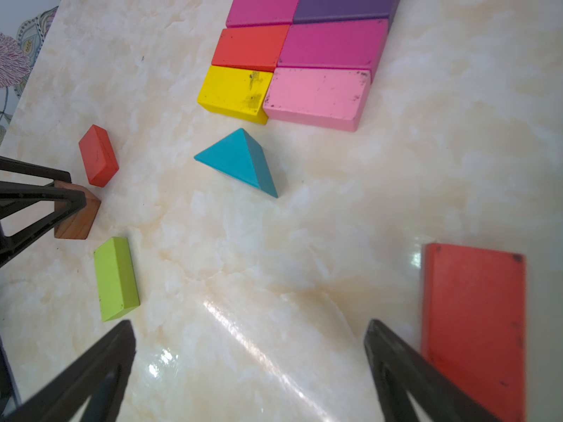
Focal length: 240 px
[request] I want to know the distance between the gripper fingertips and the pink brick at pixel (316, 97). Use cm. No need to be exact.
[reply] Close to 13 centimeters.
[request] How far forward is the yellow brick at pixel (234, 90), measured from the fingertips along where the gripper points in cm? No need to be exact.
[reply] Around 13 centimeters to go.
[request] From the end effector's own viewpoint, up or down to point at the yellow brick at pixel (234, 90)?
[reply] The gripper should go up.
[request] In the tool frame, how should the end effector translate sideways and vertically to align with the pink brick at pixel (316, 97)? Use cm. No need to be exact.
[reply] It's 4 centimeters right and 8 centimeters up in the gripper's frame.
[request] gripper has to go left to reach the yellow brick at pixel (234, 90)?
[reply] Yes
